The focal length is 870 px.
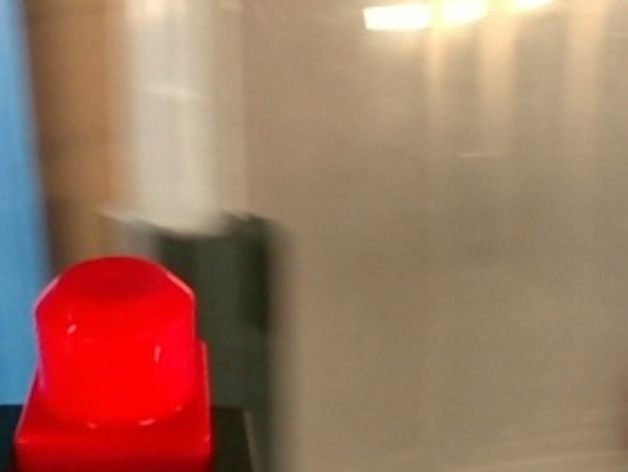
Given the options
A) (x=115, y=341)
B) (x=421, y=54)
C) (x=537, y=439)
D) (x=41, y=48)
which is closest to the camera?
(x=115, y=341)

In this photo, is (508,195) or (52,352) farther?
(508,195)

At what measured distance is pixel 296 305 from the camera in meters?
0.386

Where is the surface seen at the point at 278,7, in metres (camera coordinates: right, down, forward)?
(-0.015, -0.094, 0.352)

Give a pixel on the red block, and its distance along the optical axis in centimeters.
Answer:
[112, 446], 13.7 centimeters

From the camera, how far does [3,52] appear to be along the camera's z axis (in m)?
0.306

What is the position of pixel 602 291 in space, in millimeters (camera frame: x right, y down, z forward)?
(128, 24, 421)

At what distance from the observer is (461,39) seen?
1.229 feet

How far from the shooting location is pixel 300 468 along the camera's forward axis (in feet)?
1.337

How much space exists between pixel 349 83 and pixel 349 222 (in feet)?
0.196

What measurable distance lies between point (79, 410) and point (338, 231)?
9.87 inches

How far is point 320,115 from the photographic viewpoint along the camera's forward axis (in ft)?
1.206

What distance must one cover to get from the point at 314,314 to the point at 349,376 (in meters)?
0.035

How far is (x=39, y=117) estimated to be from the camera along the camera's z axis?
0.343 m

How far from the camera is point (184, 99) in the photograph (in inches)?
7.55

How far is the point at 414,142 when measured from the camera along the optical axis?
0.381 metres

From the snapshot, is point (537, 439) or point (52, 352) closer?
point (52, 352)

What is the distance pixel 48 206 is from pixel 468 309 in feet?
0.629
